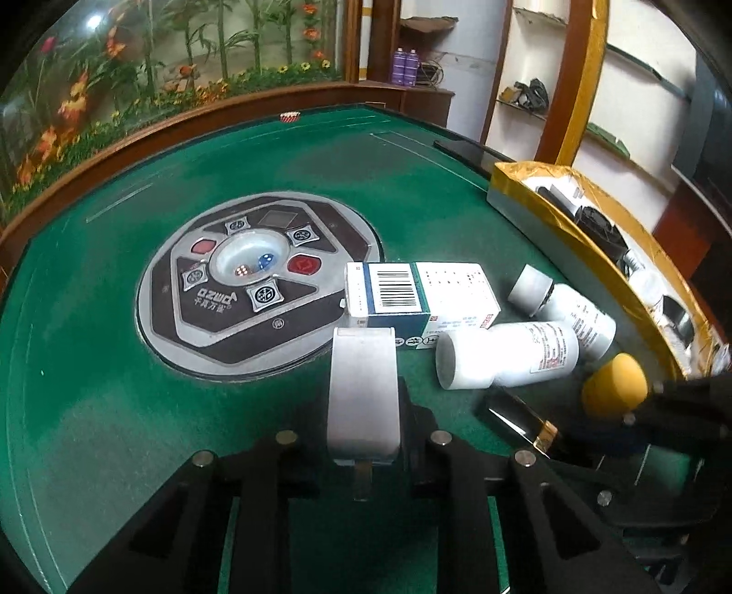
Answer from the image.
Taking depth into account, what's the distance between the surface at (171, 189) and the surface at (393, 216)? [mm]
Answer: 275 millimetres
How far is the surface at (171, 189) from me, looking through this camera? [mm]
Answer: 269 millimetres
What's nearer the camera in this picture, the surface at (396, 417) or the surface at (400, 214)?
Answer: the surface at (396, 417)
